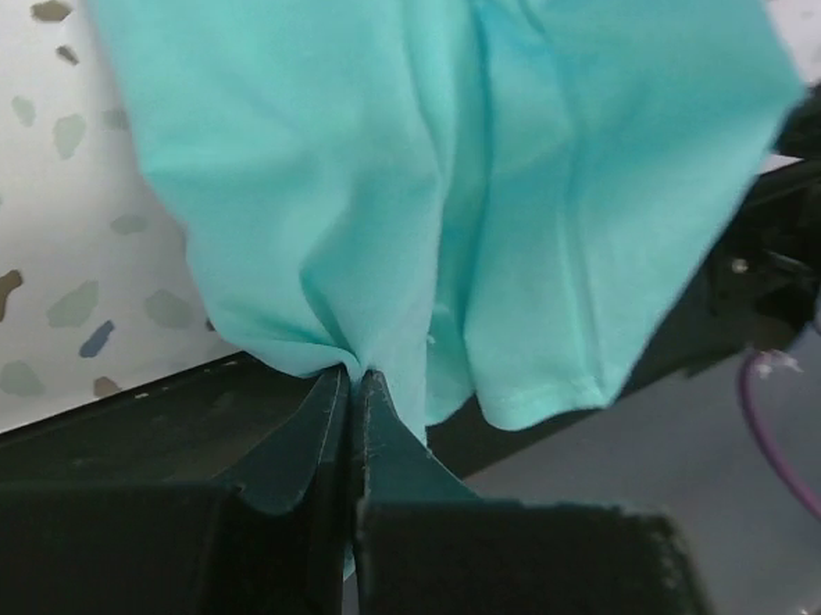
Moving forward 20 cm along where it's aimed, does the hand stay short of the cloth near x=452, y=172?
no
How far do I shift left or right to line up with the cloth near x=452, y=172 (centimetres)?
3.6 cm to the right
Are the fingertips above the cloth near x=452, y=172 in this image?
no
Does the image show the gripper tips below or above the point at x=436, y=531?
above
